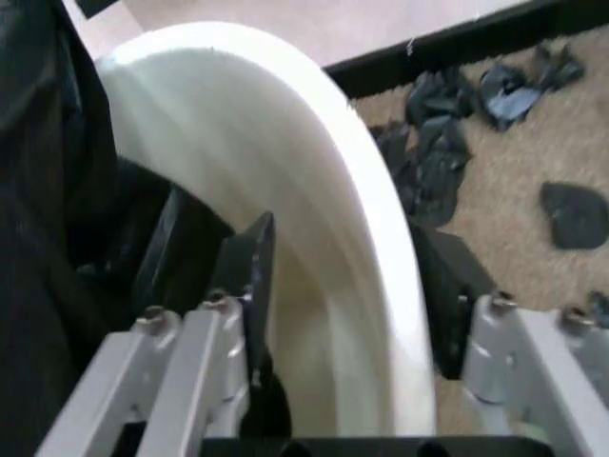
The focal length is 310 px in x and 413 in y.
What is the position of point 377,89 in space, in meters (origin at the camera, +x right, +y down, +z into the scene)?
(0.107, -0.147, 0.430)

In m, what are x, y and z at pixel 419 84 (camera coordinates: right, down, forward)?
(0.157, -0.145, 0.408)

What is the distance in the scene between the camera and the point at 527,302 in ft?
0.998

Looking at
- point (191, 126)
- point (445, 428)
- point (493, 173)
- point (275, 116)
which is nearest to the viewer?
point (275, 116)

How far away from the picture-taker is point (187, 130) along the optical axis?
0.167 meters

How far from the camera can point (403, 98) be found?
41.9cm

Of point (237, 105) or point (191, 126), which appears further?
point (191, 126)

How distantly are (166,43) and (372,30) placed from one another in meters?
0.306

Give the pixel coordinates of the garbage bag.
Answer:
(49, 208)

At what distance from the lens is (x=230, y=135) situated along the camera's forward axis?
0.513 feet

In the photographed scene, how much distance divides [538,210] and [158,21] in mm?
461

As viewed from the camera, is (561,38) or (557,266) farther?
(561,38)

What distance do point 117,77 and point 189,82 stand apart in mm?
39

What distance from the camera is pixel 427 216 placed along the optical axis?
14.03 inches

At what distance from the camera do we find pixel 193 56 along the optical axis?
0.447 ft

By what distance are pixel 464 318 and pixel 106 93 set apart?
17.4 cm

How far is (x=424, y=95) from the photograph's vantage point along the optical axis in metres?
0.400

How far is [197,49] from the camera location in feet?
0.436
